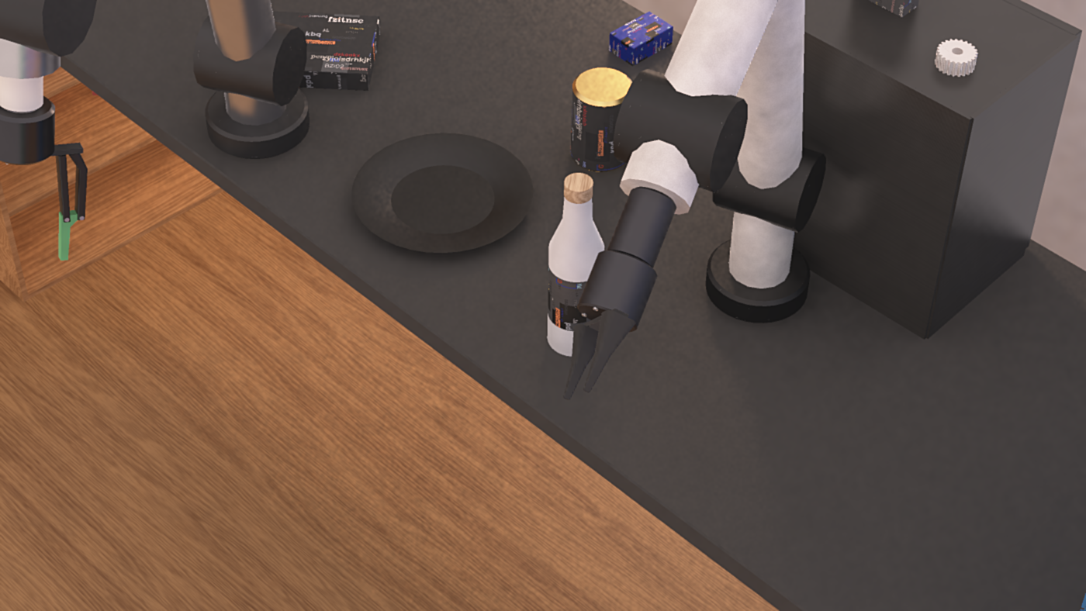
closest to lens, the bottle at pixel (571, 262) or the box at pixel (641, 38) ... bottle
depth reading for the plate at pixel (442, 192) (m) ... 2.39
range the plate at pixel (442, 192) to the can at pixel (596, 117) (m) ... 0.21
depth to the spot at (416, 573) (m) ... 2.94
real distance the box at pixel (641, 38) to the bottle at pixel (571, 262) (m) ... 0.57
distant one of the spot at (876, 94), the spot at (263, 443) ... spot at (263, 443)
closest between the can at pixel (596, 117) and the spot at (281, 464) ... can at pixel (596, 117)
